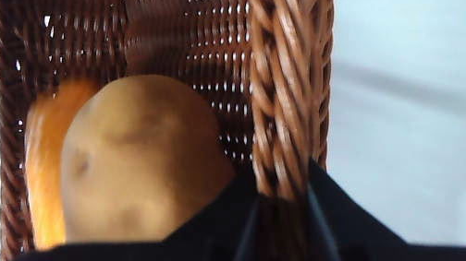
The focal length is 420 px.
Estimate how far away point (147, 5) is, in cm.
23.9
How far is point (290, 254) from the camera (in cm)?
10.2
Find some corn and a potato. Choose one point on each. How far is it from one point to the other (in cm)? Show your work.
Corn: pixel (52, 150), depth: about 18.3 cm
Potato: pixel (141, 158), depth: about 15.0 cm
Gap in the image plane: about 5.0 cm
Depth gap = 18.3 - 15.0 = 3.3 cm
Distance = sqrt(gap in the image plane^2 + depth gap^2) = sqrt(5.0^2 + 3.3^2) = 6.0 cm
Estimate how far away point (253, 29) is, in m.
0.108
